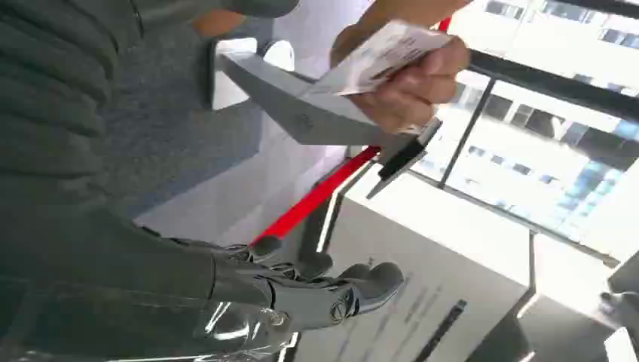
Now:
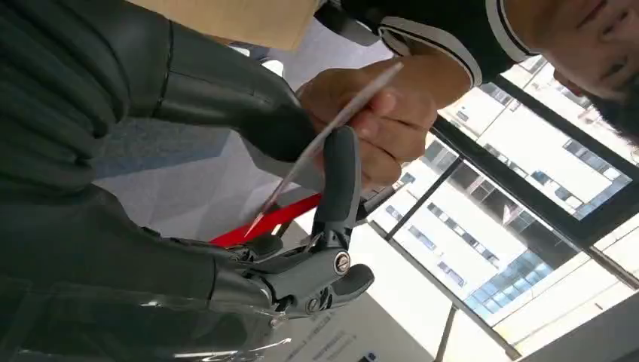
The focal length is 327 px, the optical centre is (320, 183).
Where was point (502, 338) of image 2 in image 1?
[594, 250]
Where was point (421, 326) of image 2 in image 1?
[504, 260]
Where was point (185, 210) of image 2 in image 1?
[242, 213]
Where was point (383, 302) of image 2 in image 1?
[457, 247]
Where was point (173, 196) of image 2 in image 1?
[228, 202]
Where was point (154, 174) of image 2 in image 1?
[206, 185]
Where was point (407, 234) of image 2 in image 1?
[457, 179]
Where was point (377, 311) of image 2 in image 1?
[453, 257]
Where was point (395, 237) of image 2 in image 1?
[447, 183]
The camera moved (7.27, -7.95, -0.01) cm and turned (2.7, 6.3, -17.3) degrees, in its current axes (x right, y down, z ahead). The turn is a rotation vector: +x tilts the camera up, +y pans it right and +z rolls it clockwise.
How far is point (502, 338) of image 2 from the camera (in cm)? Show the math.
In image 1: (594, 250)
Lens distortion: small
Corrected for the turn = (594, 250) rotated by (-2.7, -6.3, 17.3) degrees = (510, 329)
Shift in y = 329 - 338 = -9 px, too small to triangulate
Depth by eye ~ 306.9 cm
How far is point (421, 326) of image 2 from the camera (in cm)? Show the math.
In image 1: (504, 260)
Lens distortion: small
Corrected for the turn = (504, 260) rotated by (-2.7, -6.3, 17.3) degrees = (430, 317)
Shift in x = 430 - 421 = 9 px, too small to triangulate
Depth by eye ~ 276.5 cm
